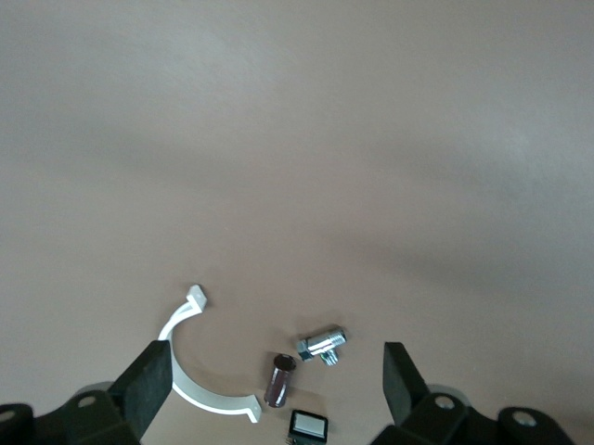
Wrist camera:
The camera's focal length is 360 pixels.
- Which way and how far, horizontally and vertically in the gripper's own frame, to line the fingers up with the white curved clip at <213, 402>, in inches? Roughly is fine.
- left by 4 in, down by 8 in
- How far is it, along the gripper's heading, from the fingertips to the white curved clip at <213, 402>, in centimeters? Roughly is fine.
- 29 cm
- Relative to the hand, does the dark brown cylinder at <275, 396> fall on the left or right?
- left
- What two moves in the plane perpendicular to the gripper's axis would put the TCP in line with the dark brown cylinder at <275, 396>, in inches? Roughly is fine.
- left by 1 in, down by 7 in
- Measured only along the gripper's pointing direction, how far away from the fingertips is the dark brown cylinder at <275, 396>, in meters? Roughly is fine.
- 0.27 m
